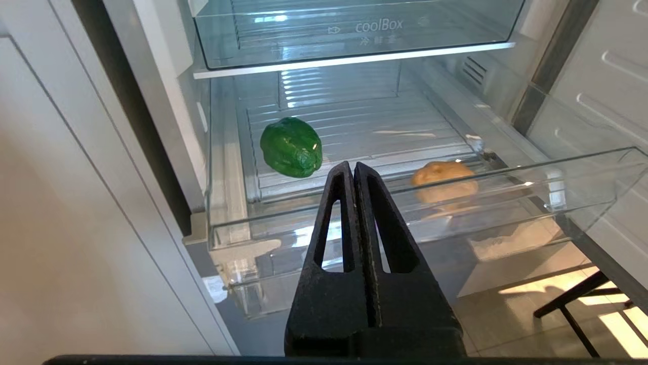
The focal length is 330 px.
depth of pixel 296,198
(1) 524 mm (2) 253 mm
1
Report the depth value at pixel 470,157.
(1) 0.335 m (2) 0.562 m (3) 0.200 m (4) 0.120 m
2
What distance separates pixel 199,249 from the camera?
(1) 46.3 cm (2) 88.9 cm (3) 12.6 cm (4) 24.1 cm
1
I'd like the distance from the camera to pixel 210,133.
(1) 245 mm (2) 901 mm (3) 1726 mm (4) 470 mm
4
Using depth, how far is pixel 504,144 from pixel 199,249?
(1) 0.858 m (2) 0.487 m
2
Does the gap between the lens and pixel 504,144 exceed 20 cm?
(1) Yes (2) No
1
